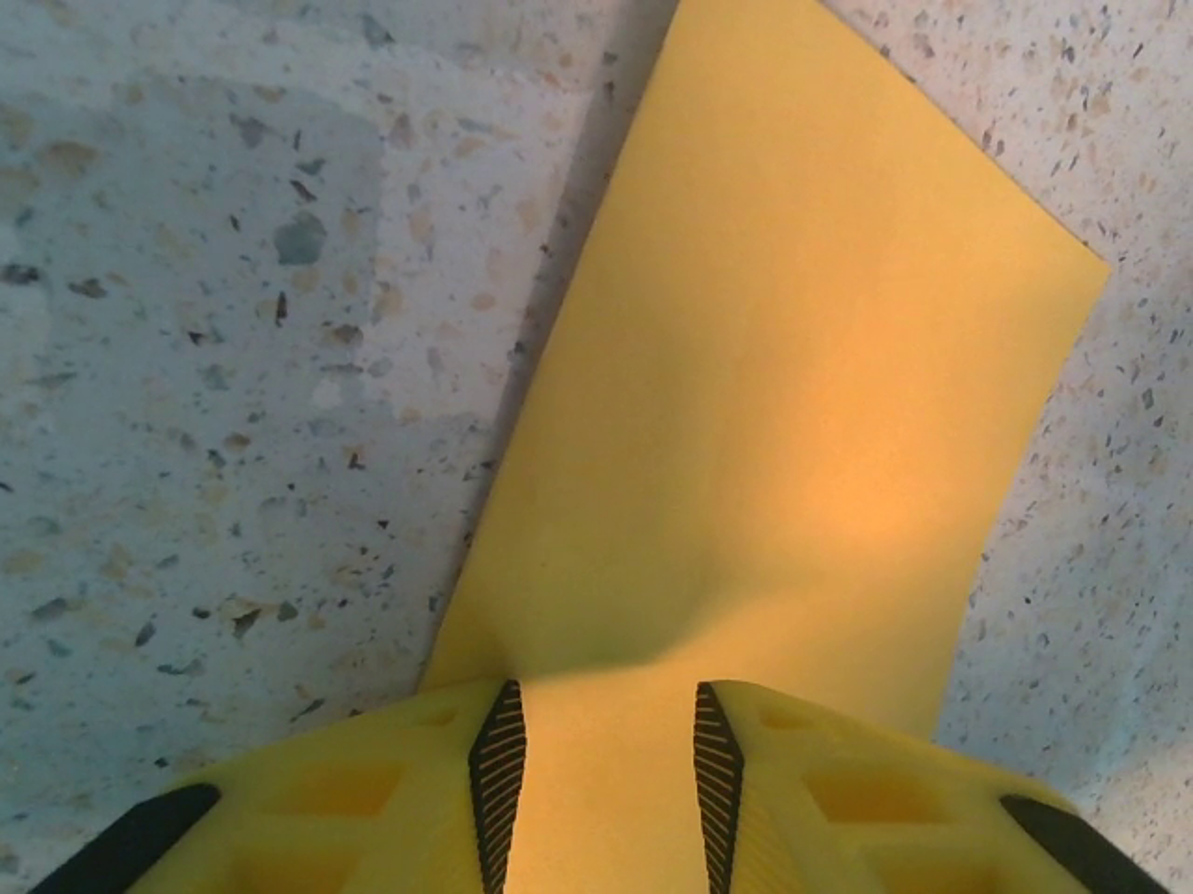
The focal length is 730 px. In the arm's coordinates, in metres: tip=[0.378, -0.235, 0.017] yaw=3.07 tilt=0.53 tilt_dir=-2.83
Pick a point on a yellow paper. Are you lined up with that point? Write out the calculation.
Yellow paper: at (822, 317)
Going straight down, the gripper lands at: (587, 690)
Offset right in the image: about 0.036 m
Offset up in the image: about 0.048 m
Image right, in the arm's axes = (cos(yaw), sin(yaw)) = (cos(3.07), sin(3.07)) = (-0.997, 0.072)
Image up, in the arm's axes = (-sin(yaw), cos(yaw)) = (-0.072, -0.997)
Move = offset right * image right + offset up * image up = 0.036 * (-0.997, 0.072) + 0.048 * (-0.072, -0.997) = (-0.039, -0.045) m
New position = tip + move = (0.378, -0.235) + (-0.039, -0.045) = (0.339, -0.280) m
Distance to move = sqrt((-0.039)^2 + (-0.045)^2) = 0.060 m
Lined up (within 0.02 m)? 0.060 >= 0.02, so no
